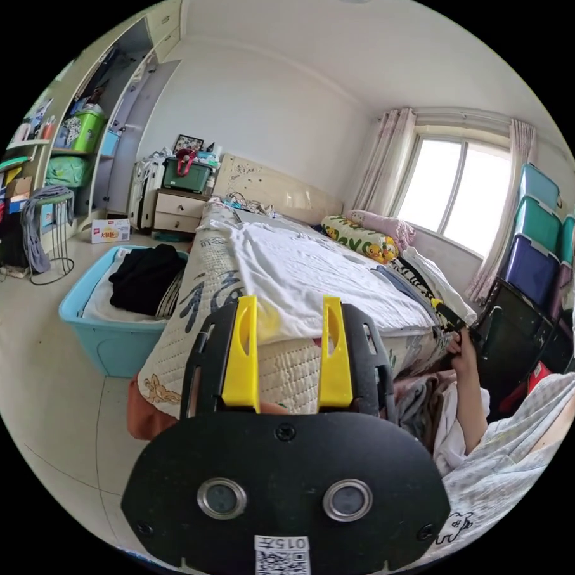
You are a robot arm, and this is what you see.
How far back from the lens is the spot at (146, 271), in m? Roughly 0.691 m.
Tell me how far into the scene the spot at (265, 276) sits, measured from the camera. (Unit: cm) Roughly 38.0 cm.
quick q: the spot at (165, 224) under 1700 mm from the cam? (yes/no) No.
